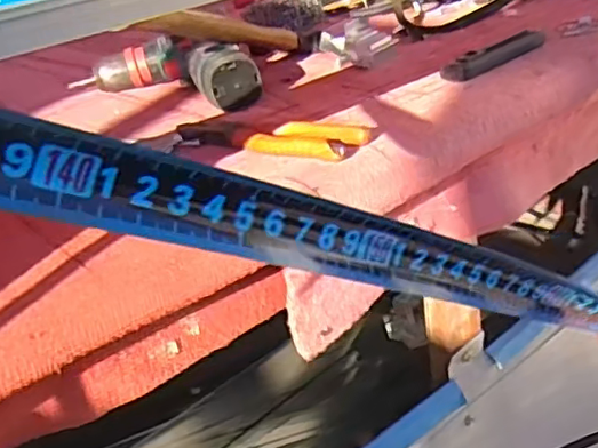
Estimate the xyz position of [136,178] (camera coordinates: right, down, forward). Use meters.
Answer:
(-0.040, -0.011, 0.176)

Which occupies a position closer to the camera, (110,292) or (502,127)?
(110,292)

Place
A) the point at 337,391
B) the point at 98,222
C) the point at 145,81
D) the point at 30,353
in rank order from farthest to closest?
the point at 337,391 > the point at 145,81 > the point at 30,353 > the point at 98,222

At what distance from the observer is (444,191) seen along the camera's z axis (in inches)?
23.06

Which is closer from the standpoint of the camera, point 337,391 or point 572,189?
point 337,391

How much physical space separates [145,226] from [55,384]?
0.893 feet

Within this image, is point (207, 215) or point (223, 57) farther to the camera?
point (223, 57)

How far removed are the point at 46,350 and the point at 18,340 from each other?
0.047 feet

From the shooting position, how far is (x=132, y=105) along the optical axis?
73.7cm

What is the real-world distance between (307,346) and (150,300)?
6.38 inches

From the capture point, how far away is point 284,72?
2.484 feet

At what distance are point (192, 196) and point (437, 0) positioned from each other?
0.857m

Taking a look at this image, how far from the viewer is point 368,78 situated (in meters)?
0.677

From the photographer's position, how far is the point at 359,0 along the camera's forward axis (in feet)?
3.396

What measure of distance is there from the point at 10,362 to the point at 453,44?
565 millimetres

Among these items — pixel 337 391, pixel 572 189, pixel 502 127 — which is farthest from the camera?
pixel 572 189

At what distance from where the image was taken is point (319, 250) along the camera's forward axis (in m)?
0.214

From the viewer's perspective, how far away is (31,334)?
0.357 metres

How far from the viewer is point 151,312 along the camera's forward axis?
15.73 inches

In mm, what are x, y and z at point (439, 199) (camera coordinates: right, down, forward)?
(118, -21, 586)

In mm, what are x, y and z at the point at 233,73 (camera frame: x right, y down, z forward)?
(-59, -136, 639)

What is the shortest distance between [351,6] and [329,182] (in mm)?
635

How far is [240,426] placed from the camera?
0.883 m
